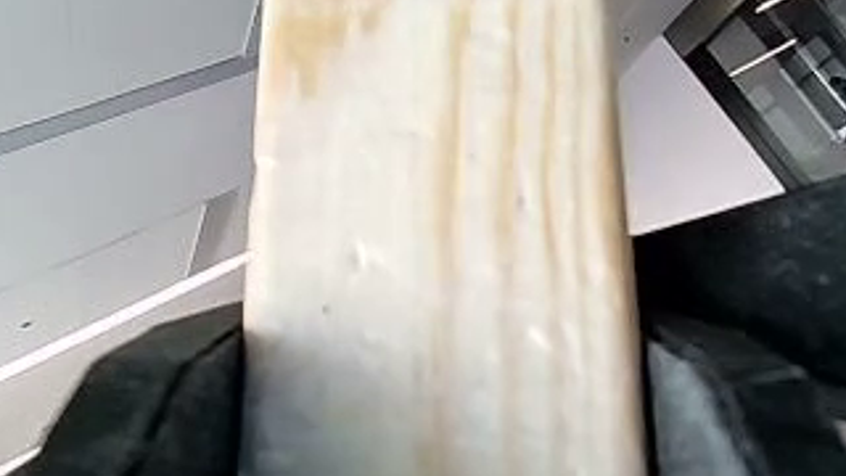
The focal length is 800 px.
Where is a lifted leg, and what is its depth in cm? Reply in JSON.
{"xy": [437, 178], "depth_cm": 8.6}
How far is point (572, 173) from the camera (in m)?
0.09
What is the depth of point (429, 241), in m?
0.08
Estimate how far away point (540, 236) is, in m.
0.08
